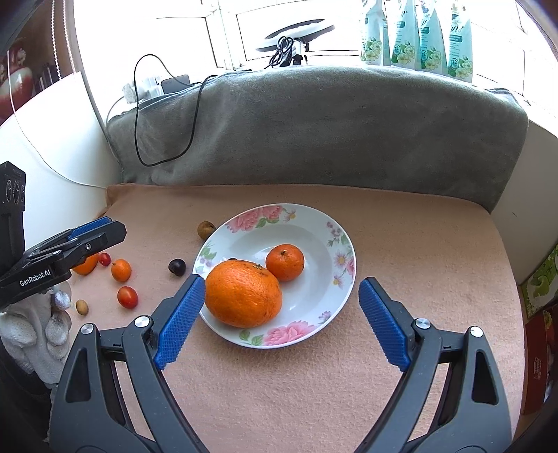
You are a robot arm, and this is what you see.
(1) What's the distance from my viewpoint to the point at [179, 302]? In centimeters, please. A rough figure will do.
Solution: The depth is 8 centimeters.
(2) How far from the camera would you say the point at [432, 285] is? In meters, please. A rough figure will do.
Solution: I'd estimate 0.19 meters.
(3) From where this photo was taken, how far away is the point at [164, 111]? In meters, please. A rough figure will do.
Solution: About 0.28 meters from the camera.
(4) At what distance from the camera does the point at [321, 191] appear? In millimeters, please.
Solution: 315 millimeters from the camera.
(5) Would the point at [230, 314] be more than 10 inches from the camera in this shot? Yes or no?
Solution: no
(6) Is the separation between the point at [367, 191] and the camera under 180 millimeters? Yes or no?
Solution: no
